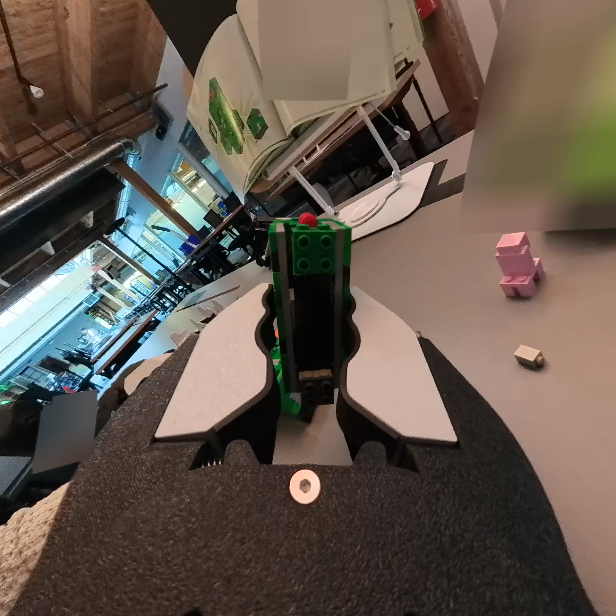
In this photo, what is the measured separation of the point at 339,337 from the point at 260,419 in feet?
0.170

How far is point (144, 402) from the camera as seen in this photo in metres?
0.069

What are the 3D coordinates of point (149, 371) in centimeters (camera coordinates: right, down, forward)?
(-17.0, 6.7, 27.6)

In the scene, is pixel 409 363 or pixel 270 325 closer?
pixel 409 363

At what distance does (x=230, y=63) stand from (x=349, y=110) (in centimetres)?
18.6

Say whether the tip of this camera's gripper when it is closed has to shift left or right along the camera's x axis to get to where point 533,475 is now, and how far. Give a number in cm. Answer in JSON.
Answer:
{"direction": "right", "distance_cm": 4.8}

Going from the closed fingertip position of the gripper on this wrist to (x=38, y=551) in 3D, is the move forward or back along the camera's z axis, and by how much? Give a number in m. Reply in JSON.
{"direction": "forward", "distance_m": 0.133}

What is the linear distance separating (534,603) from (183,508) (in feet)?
0.184

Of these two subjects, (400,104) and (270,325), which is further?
(400,104)

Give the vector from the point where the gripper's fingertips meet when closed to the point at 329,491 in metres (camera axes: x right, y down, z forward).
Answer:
(0.004, 0.044, -0.094)

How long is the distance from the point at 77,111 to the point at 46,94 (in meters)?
0.425

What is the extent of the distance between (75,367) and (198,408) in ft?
16.435

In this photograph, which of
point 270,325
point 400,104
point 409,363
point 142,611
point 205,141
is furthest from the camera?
point 400,104

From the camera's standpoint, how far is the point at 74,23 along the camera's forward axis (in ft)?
9.152

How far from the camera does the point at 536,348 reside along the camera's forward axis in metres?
0.152

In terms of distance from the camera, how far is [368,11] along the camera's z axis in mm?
288

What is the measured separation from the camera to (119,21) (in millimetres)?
3454

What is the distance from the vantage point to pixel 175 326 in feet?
3.959

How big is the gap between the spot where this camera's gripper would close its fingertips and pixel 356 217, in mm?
368

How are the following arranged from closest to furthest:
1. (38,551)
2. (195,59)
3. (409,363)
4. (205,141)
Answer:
(409,363) < (38,551) < (195,59) < (205,141)

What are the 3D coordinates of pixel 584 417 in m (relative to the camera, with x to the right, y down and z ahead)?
(0.129, 0.051, 0.120)

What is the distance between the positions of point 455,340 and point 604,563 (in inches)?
4.67

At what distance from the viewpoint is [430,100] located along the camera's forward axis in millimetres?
2882

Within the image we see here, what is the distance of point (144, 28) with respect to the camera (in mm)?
3724

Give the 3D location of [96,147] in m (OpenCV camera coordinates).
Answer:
(-3.323, -2.518, 4.053)

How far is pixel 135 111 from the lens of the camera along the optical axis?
15.431 feet

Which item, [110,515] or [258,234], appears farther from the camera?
[258,234]
